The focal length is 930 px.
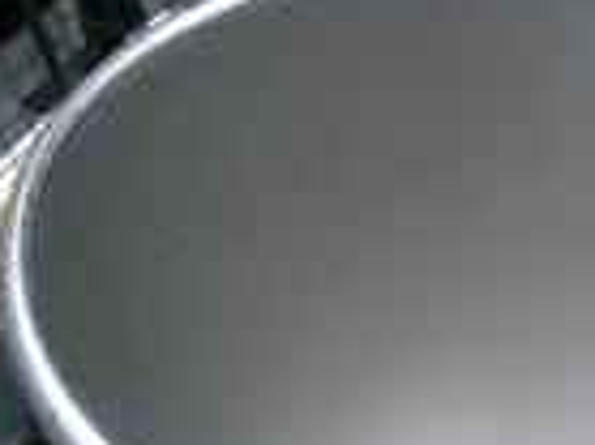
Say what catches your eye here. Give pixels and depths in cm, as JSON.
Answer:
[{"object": "cup", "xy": [567, 305], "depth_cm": 13.3}]

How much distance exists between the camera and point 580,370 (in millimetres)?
137

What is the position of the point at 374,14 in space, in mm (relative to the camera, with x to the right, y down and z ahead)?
(9, -24, 108)

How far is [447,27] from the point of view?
112mm

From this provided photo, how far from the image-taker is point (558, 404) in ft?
0.46

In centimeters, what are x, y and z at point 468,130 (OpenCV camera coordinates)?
(2.3, -1.2, 12.1)

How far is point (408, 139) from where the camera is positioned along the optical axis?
0.12m

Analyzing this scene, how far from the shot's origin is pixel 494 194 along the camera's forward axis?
0.13 metres

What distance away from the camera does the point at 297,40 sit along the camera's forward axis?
0.10 m

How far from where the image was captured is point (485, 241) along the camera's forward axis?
0.13 meters

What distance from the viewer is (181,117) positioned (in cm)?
9.6
